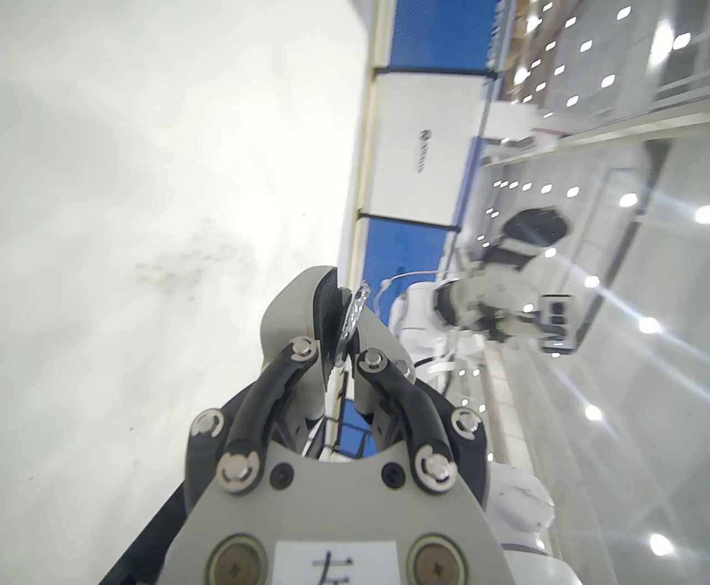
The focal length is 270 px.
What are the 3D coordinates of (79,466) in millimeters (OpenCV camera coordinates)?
(-199, 129, 180)

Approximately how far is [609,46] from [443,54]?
6825mm

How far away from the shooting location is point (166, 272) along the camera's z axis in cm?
21.3

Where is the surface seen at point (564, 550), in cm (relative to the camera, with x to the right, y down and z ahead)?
(459.5, 536.3, 488.1)

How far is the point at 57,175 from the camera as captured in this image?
132 millimetres

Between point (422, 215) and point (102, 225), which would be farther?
point (422, 215)

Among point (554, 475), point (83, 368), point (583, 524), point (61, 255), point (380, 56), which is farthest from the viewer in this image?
point (554, 475)

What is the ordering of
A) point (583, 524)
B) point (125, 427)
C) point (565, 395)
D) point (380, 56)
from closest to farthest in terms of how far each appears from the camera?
point (125, 427) < point (380, 56) < point (583, 524) < point (565, 395)

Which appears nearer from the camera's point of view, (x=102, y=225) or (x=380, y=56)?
(x=102, y=225)

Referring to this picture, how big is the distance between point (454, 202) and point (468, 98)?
987 mm

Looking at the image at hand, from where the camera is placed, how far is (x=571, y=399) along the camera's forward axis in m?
6.148

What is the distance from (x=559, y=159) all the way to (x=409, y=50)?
337.19 inches

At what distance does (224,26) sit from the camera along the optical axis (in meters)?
0.201

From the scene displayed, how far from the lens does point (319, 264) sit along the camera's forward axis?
57.3cm

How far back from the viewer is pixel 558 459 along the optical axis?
5.836 metres

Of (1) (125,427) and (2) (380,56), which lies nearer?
(1) (125,427)

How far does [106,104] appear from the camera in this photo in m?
0.144

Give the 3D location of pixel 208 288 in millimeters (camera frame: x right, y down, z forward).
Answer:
(-137, -6, 264)

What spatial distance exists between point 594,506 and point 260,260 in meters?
8.018

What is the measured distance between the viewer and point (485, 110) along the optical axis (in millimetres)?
2479

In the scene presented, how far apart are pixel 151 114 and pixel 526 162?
36.175 feet

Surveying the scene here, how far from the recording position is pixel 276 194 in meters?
0.339

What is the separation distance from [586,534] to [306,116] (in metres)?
8.266
